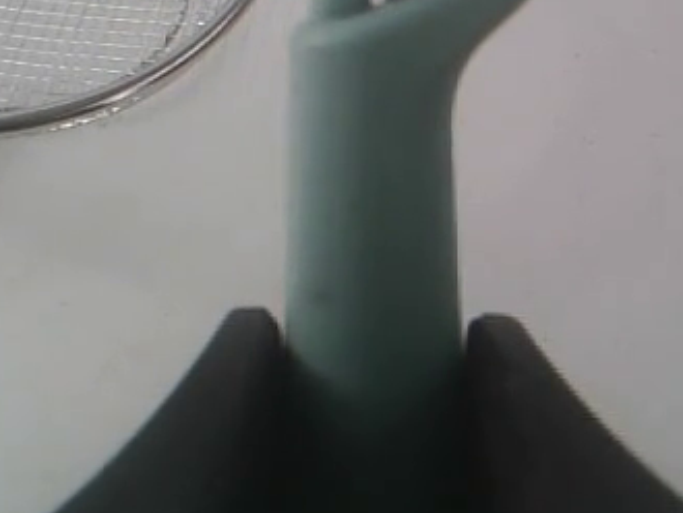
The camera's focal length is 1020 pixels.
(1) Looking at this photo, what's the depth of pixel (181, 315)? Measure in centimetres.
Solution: 35.6 cm
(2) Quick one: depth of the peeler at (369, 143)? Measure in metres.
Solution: 0.113 m
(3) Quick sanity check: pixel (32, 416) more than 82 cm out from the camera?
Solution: nope
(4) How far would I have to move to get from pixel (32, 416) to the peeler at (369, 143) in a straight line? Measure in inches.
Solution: 10.3 in
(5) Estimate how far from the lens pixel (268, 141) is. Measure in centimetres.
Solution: 37.9 cm
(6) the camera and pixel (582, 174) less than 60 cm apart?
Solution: yep
